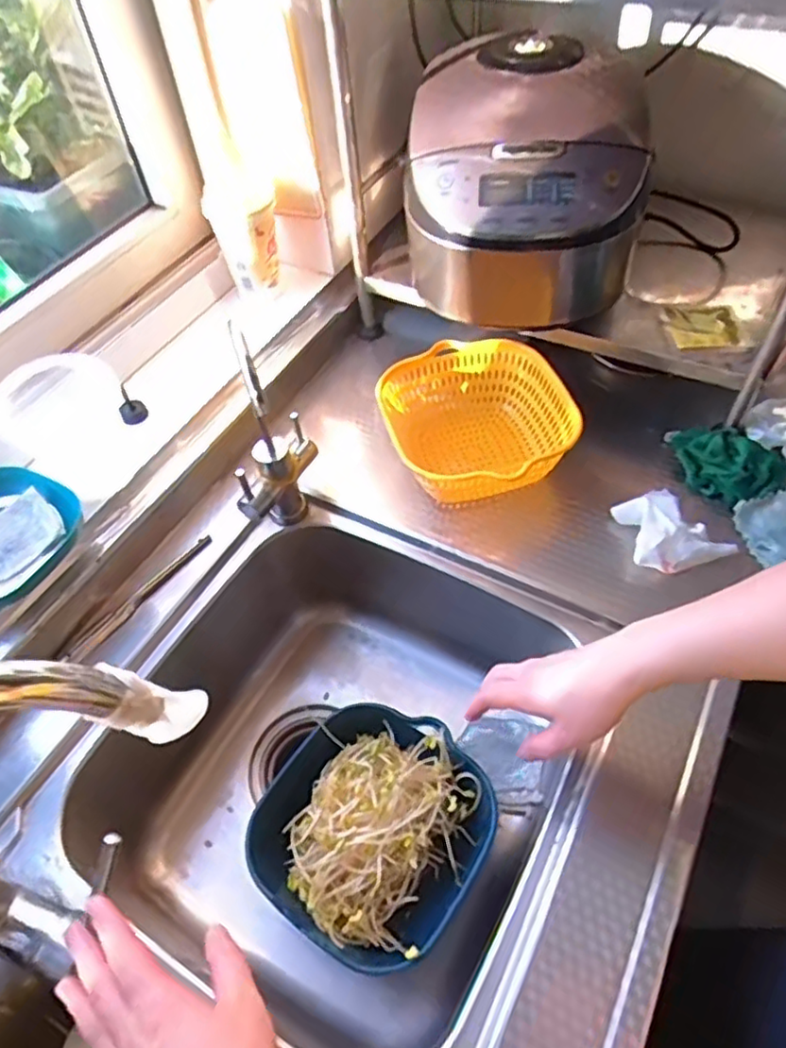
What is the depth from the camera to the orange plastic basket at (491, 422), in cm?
73.3
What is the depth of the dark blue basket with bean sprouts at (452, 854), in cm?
65.3
